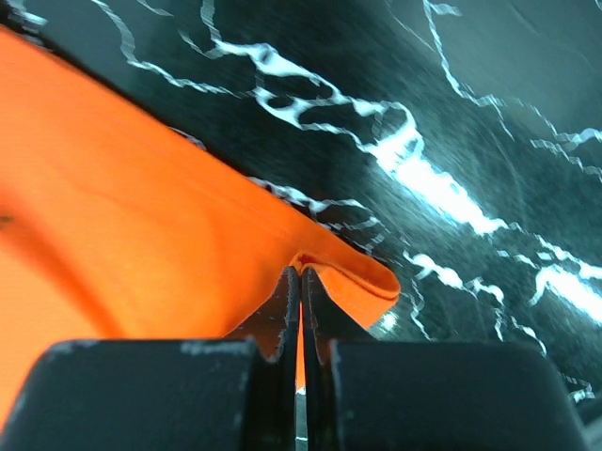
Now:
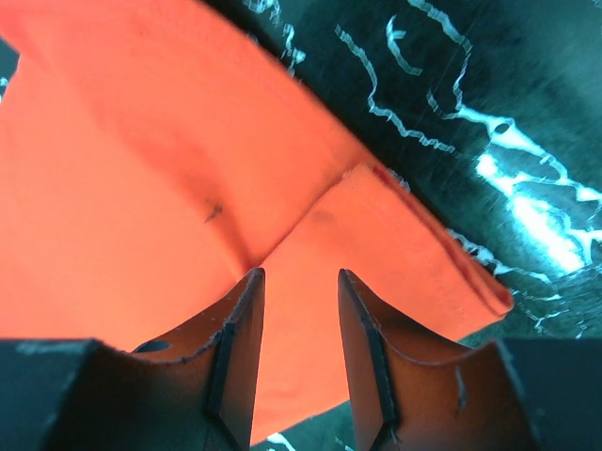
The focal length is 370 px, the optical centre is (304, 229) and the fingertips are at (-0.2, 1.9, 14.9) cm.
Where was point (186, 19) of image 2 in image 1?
out of view
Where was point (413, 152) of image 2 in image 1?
[194, 103]
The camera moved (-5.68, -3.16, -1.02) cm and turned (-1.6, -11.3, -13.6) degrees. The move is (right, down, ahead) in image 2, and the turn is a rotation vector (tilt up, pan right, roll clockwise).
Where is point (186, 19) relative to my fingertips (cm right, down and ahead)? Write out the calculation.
Match in image 1: out of view, so can't triangulate
Depth by eye ~ 17.3 cm
Right of the camera ~ -5.6 cm
Down from the camera ~ -10.0 cm
Offset = (right, down, depth) - fingertips = (-5.6, -10.0, 17.3) - (-0.2, 1.9, 14.9) = (-5.4, -11.9, 2.4) cm
If I closed now, would that point be between the fingertips? no
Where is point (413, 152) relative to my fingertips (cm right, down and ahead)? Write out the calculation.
Match in image 1: (194, 103)
Lens distortion: small
Corrected for the turn = (194, 103) rotated by (1.6, 11.3, 13.6) degrees = (301, 82)
Parallax in x = 301 - 413 = -112 px
Pixels from centre = 301 - 304 = -3 px
Depth = (focal length * move right - pixels from centre * move ahead) / parallax = (370 * (-5.68) - (-3) * (-1.02)) / (-112) = (-2101.6 - 3.06) / (-112) = -2104.66 / (-112) = 18.8 cm
Right of the camera = (x - centre x) * depth / focal length = (413 - 304) * 18.8 / 370 = 5.5 cm
Down from the camera = (y - centre y) * depth / focal length = (152 - 229) * 18.8 / 370 = -3.9 cm
Offset = (right, down, depth) - fingertips = (5.5, -3.9, 18.8) - (-0.2, 1.9, 14.9) = (5.7, -5.8, 3.9) cm
If I closed now, would that point be between the fingertips? no
